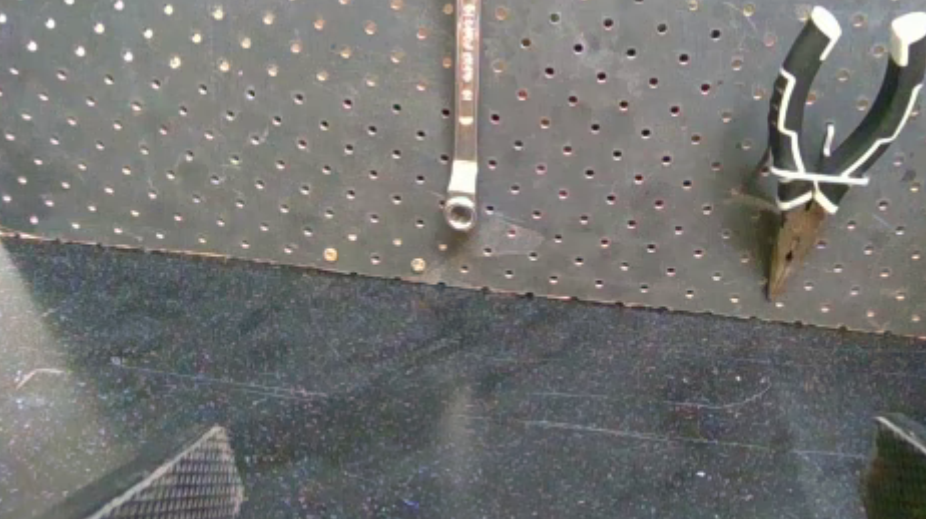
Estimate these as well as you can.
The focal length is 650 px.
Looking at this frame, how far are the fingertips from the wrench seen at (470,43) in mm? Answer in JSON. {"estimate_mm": 253}
